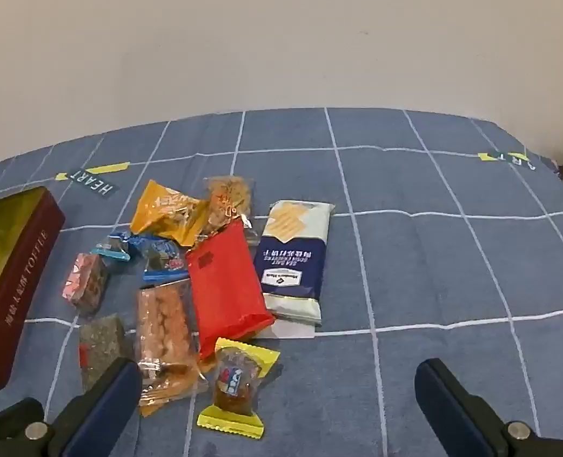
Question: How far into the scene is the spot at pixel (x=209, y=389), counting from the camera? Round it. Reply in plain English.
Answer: Depth: 0.20 metres.

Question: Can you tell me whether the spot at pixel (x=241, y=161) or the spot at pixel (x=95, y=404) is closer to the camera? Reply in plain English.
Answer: the spot at pixel (x=95, y=404)

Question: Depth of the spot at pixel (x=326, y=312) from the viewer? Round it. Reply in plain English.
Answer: Close to 0.24 metres.

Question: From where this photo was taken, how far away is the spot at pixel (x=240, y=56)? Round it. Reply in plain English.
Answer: Estimated at 0.44 metres.

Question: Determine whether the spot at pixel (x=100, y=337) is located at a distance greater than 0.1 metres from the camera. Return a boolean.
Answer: True

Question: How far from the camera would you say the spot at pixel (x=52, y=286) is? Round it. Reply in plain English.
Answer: It's about 0.27 metres away.

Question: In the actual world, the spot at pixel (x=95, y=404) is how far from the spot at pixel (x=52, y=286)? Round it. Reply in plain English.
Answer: That's roughly 0.28 metres.

